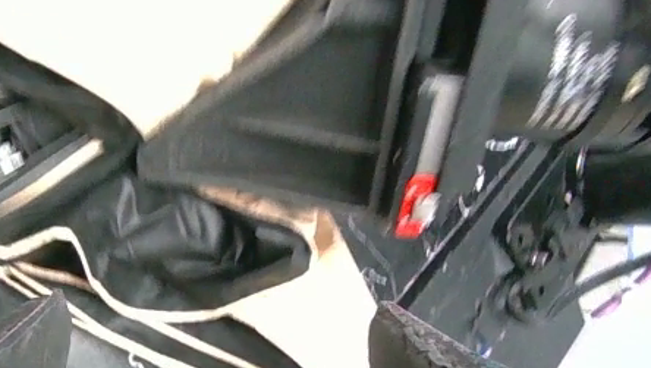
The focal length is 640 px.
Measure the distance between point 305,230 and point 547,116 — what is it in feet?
0.267

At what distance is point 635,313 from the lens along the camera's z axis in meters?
0.514

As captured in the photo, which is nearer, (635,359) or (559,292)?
(559,292)

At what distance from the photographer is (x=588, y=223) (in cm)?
44.6

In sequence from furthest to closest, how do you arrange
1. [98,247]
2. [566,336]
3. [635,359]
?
[635,359] → [566,336] → [98,247]

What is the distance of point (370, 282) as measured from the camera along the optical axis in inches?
12.36

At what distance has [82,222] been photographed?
19.5 centimetres

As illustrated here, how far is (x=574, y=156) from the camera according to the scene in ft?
1.437

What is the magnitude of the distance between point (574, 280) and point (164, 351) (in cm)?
30.7

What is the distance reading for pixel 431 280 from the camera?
34.7 cm

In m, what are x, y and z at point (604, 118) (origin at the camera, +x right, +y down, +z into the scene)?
(0.081, -0.019, 0.204)

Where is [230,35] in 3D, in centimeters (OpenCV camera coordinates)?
(-2.9, -4.4, 19.1)

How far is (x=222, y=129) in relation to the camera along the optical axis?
0.658 feet

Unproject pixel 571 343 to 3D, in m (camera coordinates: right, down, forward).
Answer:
(0.163, 0.108, 0.448)

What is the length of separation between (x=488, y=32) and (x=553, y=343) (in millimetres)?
314

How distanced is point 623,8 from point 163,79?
12.8cm

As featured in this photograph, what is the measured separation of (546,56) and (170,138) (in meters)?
0.111

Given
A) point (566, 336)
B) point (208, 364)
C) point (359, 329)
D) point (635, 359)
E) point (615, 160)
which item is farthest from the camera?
point (635, 359)

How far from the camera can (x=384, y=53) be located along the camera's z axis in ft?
0.622

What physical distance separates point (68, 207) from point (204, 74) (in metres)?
0.059

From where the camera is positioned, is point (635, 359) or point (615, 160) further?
point (635, 359)

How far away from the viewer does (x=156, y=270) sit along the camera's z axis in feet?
0.710

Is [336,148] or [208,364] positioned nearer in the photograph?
[336,148]
